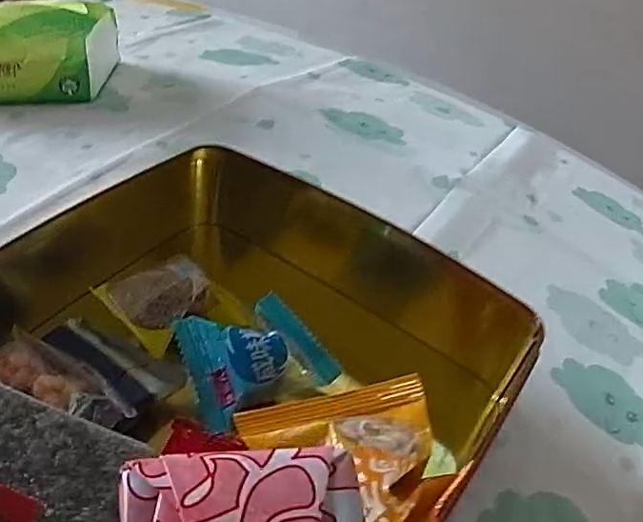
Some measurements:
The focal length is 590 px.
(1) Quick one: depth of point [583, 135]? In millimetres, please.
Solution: Approximately 1065 mm.
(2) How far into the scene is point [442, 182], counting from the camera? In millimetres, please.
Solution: It's about 383 mm away.
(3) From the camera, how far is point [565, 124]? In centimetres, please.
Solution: 107.6 cm, roughly.
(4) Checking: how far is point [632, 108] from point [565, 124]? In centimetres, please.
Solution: 14.6 cm
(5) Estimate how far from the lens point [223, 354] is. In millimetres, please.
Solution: Looks like 205 mm.
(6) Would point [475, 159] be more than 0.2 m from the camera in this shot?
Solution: yes
